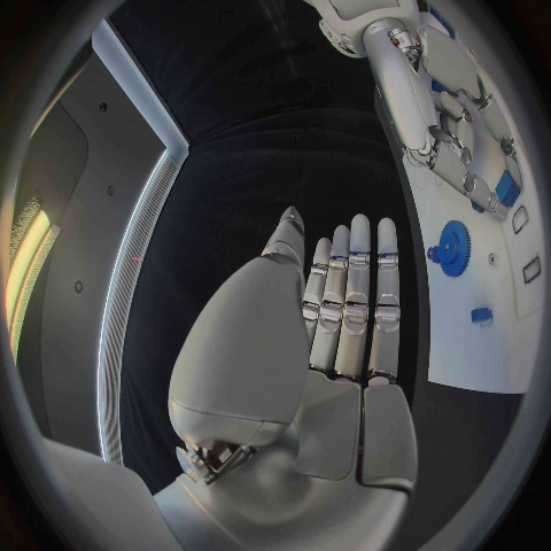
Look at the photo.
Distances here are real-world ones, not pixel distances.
Pixel (281, 108) and pixel (320, 189) sit about 899 mm from each other.
Pixel (173, 201) and pixel (227, 207) sit about 665 mm from each other.
Pixel (276, 186) and pixel (191, 156) sit about 1170 mm from each other.
The camera's distance to pixel (191, 156) comes out to 1273 mm.
Pixel (281, 108) sits 1038 mm from the camera.
